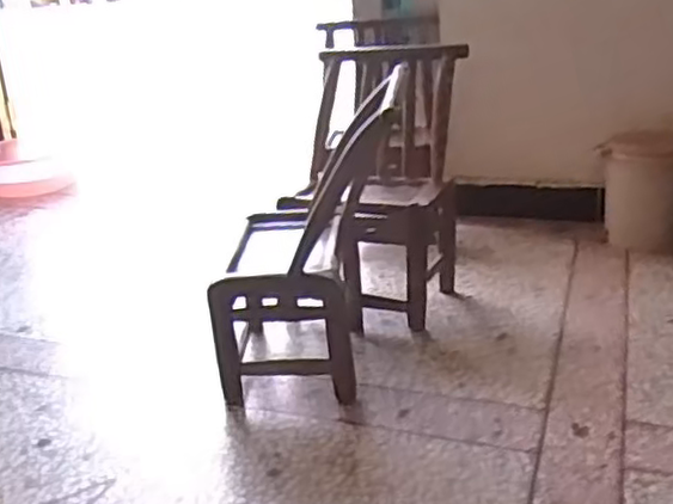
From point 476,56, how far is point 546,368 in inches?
53.83

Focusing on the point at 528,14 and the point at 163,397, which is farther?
the point at 528,14

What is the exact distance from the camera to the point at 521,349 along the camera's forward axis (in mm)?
1866

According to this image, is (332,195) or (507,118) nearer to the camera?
(332,195)

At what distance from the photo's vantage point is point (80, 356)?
6.640 ft

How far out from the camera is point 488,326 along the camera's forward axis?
1974 mm

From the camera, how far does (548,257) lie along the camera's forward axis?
7.874 feet

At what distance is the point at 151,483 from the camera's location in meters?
1.442

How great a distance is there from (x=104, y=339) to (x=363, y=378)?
0.770 metres

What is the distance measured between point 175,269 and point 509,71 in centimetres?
134.8

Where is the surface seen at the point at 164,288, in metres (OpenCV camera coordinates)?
(-0.537, 0.114, 2.447)

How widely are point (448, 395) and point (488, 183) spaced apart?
1.323 m

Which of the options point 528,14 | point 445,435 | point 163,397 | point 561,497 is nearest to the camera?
point 561,497

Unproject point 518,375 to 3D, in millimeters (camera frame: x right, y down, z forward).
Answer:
(400, 273, 1765)

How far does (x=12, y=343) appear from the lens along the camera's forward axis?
2111 mm

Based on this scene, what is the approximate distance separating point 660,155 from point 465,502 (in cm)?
152.2

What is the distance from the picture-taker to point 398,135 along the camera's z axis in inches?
86.51

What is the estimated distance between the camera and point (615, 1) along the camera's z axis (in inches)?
105.62

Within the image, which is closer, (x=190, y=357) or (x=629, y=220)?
(x=190, y=357)

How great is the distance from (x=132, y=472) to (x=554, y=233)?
1664mm

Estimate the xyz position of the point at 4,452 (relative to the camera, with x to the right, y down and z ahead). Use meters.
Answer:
(-0.672, 0.405, 1.571)

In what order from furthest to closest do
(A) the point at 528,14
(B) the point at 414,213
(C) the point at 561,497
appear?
(A) the point at 528,14, (B) the point at 414,213, (C) the point at 561,497

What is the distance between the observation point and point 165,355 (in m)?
1.987
